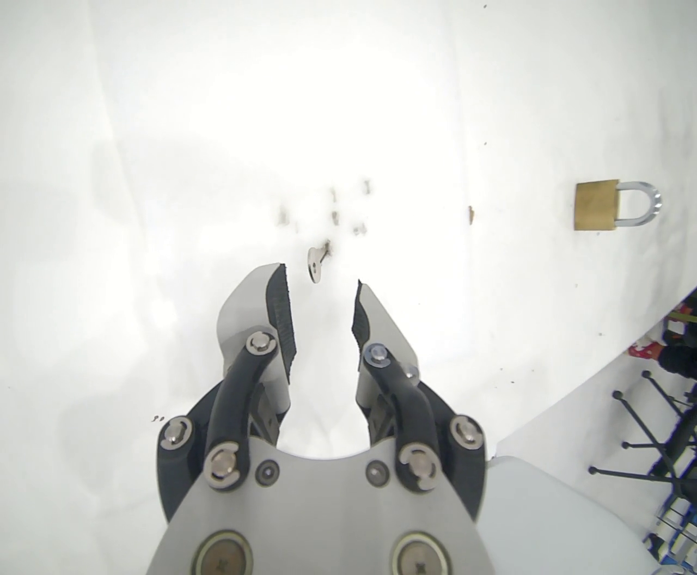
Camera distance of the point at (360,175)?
The point at (360,175) appears at a camera distance of 6.3 inches.
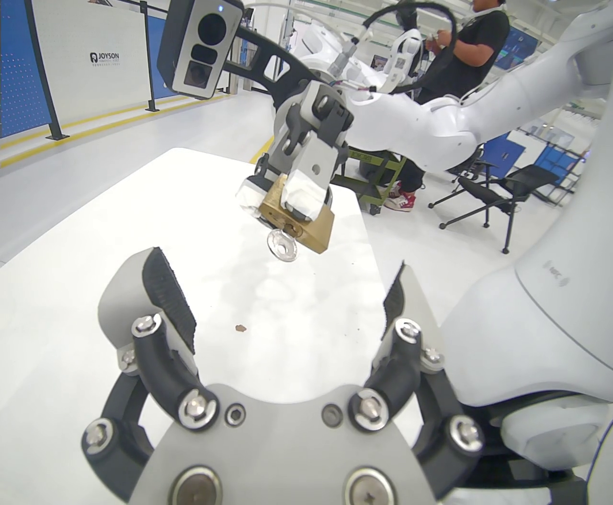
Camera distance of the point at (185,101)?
The point at (185,101) appears at a camera distance of 139.9 inches.
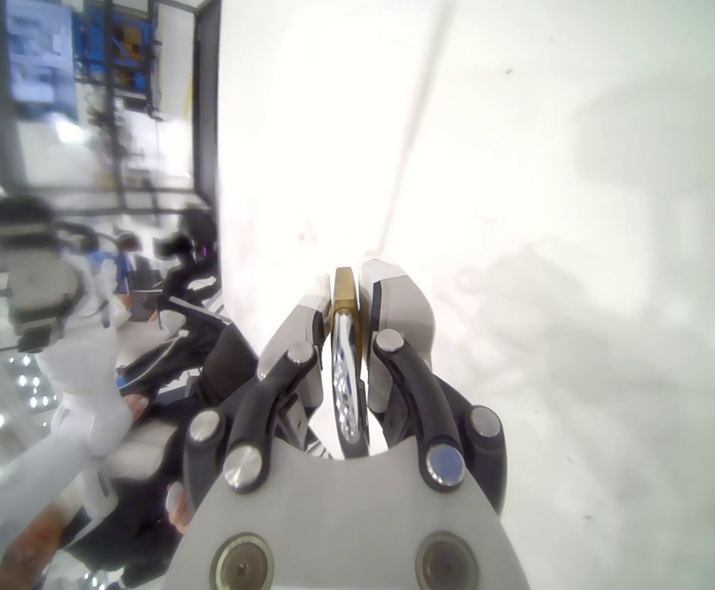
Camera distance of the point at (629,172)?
The point at (629,172) appears at a camera distance of 4.0 inches.
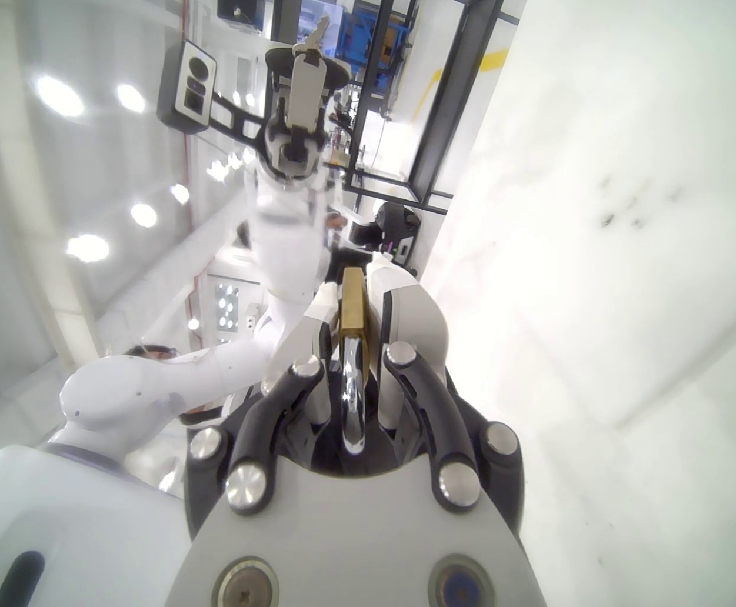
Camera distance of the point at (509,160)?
The point at (509,160) appears at a camera distance of 13.4 inches.
